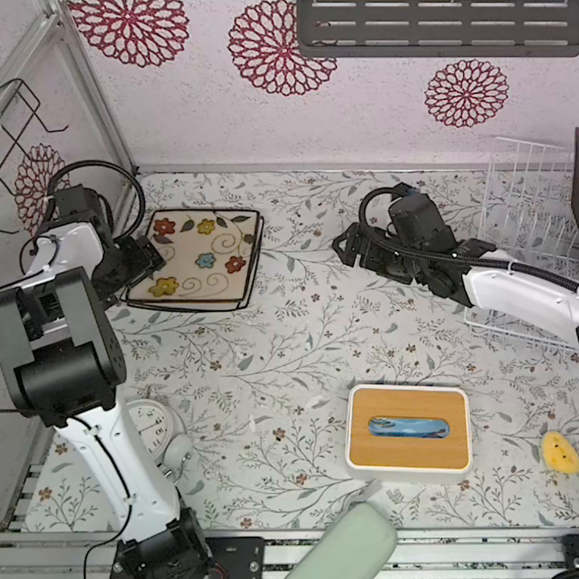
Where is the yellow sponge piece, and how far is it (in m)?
(558, 452), 0.833 m
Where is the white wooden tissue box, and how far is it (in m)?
(390, 429), 0.854 m
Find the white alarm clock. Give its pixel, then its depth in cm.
(160, 429), 83.7 cm
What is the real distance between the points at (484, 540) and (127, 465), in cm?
50.1
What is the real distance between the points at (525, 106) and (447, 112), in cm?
16.2
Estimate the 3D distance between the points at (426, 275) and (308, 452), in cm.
34.9
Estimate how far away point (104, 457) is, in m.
0.58
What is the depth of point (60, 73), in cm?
103.4
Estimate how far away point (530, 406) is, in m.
0.90
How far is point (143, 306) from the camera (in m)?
0.99
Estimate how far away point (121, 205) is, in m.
1.23
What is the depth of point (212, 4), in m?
0.98
